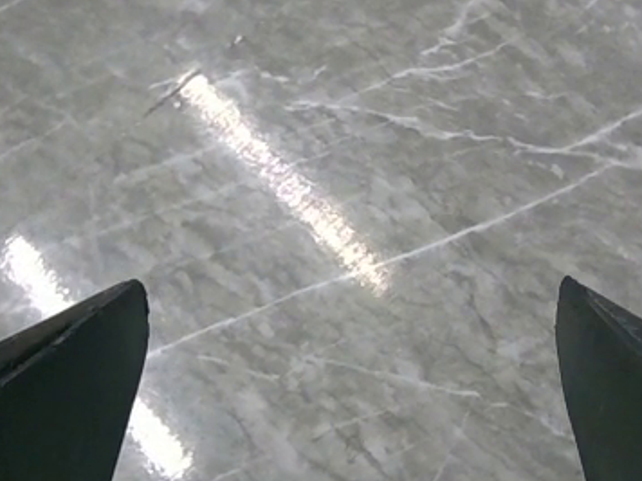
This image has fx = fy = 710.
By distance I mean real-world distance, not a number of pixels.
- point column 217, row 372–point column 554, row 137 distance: 0.231 m
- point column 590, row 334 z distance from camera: 0.123 m
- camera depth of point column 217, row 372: 0.390 m
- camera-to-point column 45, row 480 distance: 0.109 m
